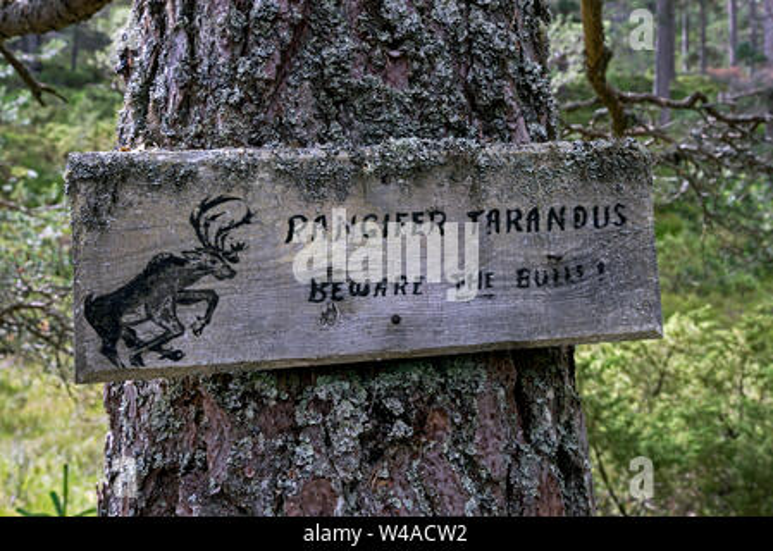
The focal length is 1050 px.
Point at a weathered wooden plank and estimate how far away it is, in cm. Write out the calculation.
Pixel: (290, 321)
Opposite edges: (78, 269), (651, 238)
Size in the image = √((651 - 78)² + (269 - 238)²) = 574 px
Real size ≈ 58.0 cm
Distance from the camera = focal length · real size / size in the image = 1050 · 58.0 / 574 = 106.1 cm
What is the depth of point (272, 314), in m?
1.057
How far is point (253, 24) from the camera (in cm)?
110.0
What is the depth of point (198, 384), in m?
1.093
